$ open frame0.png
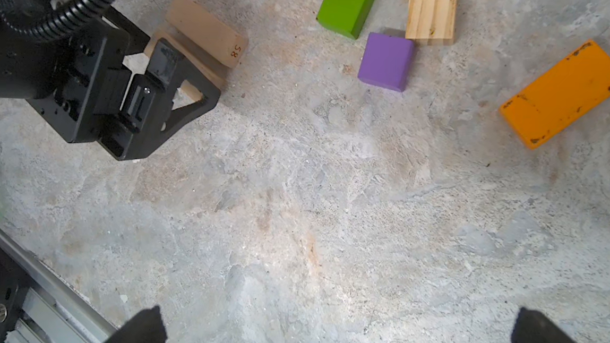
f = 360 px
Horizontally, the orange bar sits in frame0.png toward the right.
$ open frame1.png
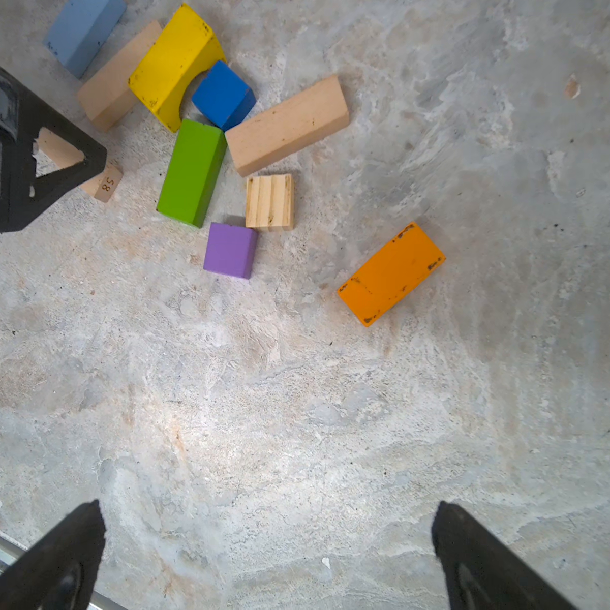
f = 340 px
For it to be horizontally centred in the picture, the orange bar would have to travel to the left.
